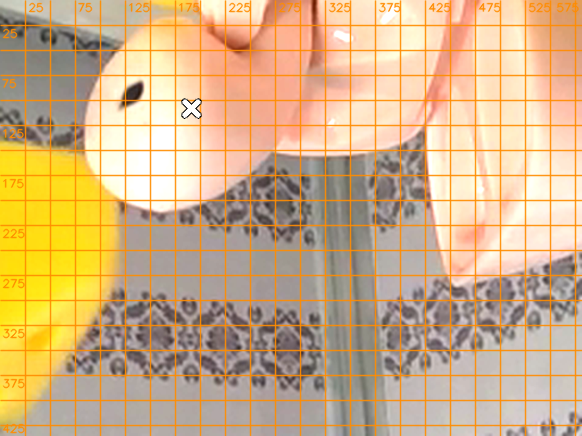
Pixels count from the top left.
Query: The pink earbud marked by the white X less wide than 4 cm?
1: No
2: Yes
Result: 2: Yes
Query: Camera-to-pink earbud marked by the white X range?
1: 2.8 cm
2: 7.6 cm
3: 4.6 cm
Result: 2: 7.6 cm
